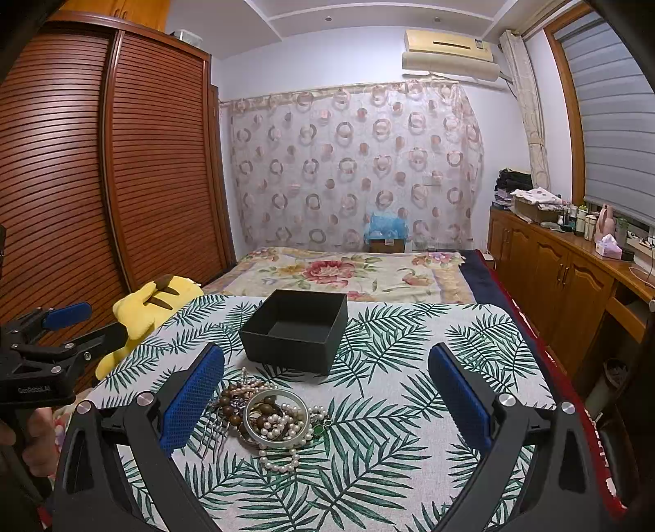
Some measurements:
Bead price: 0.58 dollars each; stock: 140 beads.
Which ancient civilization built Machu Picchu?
The Inca
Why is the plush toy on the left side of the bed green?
The plush toy on the left is actually yellow, not green.
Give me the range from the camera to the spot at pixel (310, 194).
2.19 metres
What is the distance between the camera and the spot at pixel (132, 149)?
0.71 metres
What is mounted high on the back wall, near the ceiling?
It is an air conditioner unit.
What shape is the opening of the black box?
The opening of the black box is rectangular.
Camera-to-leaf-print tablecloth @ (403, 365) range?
0.32 metres
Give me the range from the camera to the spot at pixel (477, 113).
1.58 metres
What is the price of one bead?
One bead costs 0.58 dollars.
